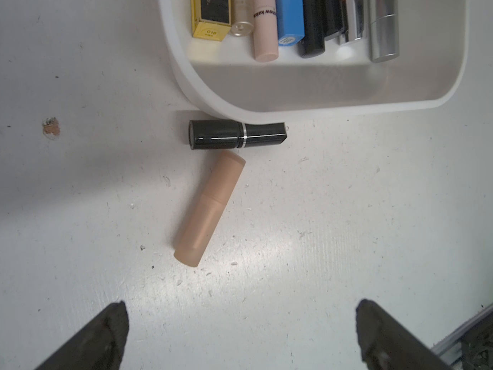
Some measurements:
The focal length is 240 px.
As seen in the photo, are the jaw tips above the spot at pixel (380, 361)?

yes

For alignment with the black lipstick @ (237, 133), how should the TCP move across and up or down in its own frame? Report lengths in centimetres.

right 0.6 cm, up 3.0 cm

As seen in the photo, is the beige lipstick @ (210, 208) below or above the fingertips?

above

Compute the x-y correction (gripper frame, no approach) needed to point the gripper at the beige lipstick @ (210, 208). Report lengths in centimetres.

left 1.5 cm, down 2.1 cm

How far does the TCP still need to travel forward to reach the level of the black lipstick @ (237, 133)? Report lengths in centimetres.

11.2 cm

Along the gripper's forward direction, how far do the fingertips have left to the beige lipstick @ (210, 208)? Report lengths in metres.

0.093 m

